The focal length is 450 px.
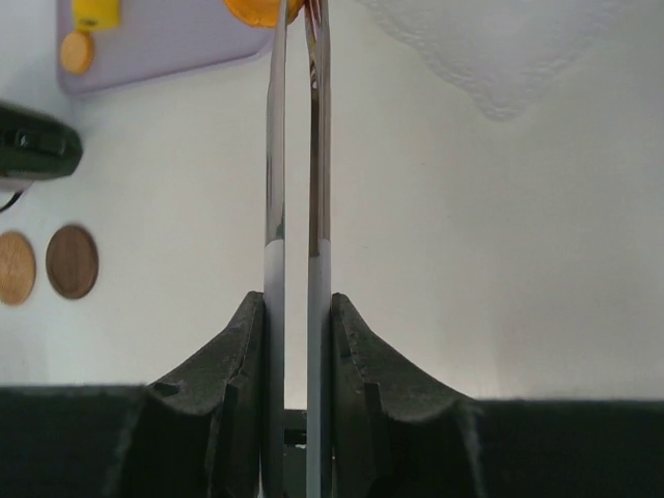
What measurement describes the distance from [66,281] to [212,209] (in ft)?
0.761

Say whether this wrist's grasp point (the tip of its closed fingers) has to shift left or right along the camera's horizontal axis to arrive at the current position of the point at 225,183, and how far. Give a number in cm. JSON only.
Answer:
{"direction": "left", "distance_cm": 9.4}

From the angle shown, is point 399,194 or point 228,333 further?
point 399,194

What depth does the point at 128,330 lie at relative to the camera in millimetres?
491

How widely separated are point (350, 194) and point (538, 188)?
14.4 centimetres

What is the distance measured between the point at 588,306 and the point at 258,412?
0.290m

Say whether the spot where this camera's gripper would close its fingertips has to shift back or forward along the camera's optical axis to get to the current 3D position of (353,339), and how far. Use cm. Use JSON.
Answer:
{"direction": "back", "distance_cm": 4.6}

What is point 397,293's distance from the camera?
370 mm

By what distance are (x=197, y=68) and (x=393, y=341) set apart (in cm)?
32.4

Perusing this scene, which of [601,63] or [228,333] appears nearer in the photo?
[228,333]

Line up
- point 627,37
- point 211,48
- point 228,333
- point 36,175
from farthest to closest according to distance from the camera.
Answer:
1. point 36,175
2. point 211,48
3. point 627,37
4. point 228,333

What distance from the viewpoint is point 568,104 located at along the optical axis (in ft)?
1.049

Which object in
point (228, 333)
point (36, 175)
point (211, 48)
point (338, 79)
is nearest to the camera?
point (228, 333)

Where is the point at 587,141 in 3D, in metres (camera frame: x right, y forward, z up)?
(0.175, 0.316, 0.074)

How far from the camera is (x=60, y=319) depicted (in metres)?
0.536

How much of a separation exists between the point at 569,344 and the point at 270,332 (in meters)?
0.280

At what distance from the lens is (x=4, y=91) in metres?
0.570

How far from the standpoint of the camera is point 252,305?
0.405ft

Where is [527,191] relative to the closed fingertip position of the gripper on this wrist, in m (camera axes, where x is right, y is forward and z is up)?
(0.151, 0.182, 0.059)

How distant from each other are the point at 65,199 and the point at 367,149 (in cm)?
38.7

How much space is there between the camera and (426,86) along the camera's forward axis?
14.06 inches

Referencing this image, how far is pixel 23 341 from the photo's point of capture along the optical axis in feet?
1.859

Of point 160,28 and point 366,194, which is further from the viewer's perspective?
point 160,28

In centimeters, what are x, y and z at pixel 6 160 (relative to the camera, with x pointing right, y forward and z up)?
(-32.8, 42.9, 9.0)

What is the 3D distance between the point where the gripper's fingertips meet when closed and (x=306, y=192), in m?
0.259

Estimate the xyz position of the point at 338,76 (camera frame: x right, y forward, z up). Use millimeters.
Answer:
(5, 385, 148)

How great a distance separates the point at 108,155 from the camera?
19.57 inches
